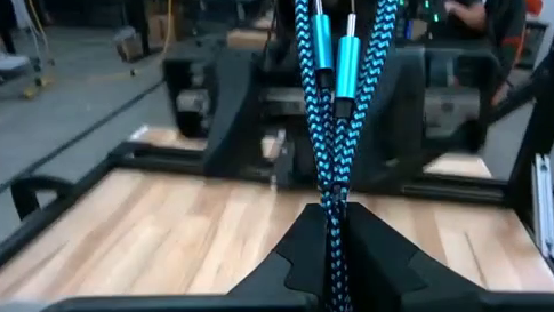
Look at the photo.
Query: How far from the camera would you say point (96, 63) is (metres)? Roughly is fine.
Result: Somewhere near 4.3 m.
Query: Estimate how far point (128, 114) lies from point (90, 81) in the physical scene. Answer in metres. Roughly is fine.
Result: ~1.0 m
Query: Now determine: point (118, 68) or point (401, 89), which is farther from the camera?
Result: Point (118, 68) is the farther one.
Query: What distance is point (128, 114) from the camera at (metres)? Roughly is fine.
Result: 3.1 m.
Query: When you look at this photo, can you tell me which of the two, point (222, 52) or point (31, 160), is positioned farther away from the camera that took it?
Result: I'd go with point (31, 160).
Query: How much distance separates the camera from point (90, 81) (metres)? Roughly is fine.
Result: 3.8 m.
